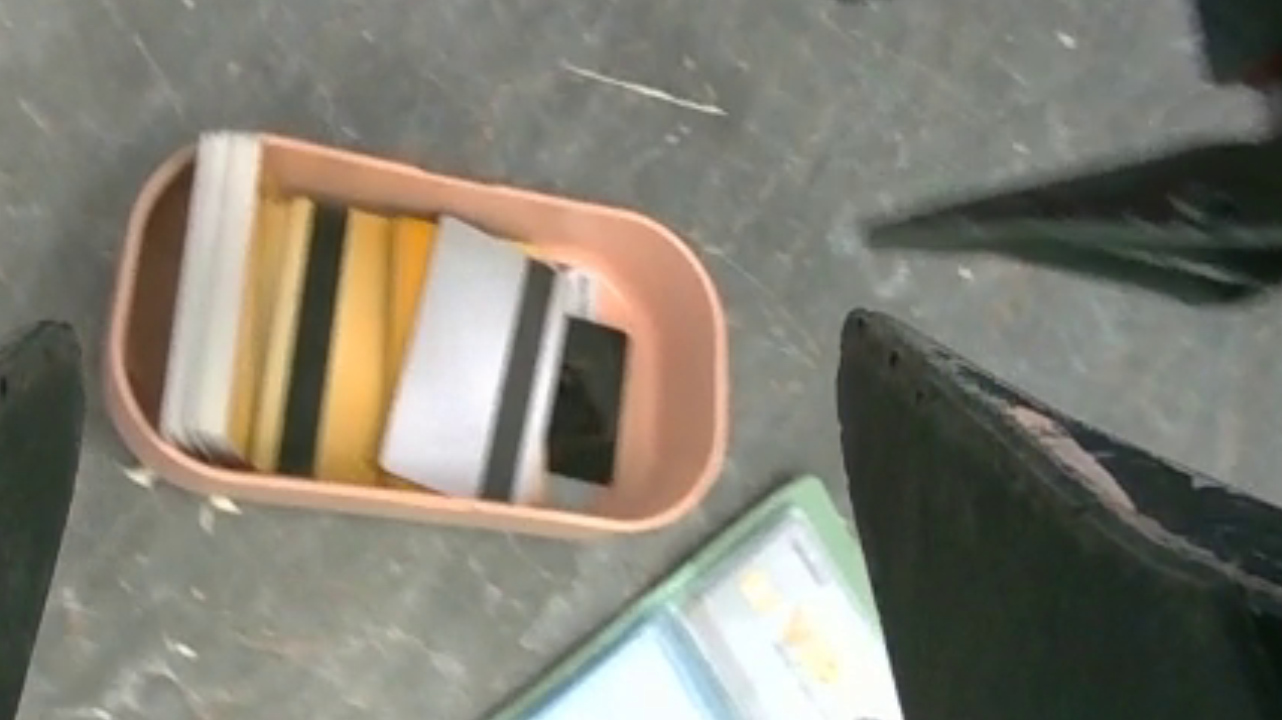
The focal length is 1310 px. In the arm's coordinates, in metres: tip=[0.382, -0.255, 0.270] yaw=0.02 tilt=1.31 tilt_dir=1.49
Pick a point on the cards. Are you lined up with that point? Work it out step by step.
Cards: pixel (379, 343)
Going straight down, the gripper lands at: (139, 582)
Offset right in the picture ≈ 0.063 m
Offset up in the picture ≈ 0.071 m
Picture right, in the arm's axes = (cos(yaw), sin(yaw)) = (cos(0.02), sin(0.02)) = (1.000, 0.020)
Picture up, in the arm's axes = (-sin(yaw), cos(yaw)) = (-0.020, 1.000)
Move = offset right × picture right + offset up × picture up = 0.063 × (1.000, 0.020) + 0.071 × (-0.020, 1.000) = (0.062, 0.072) m
New position = tip + move = (0.382, -0.255) + (0.062, 0.072) = (0.444, -0.183) m
Distance to move = √(0.062² + 0.072²) = 0.095 m
Lined up (within 0.02 m)? 0.095 ≥ 0.02, so no
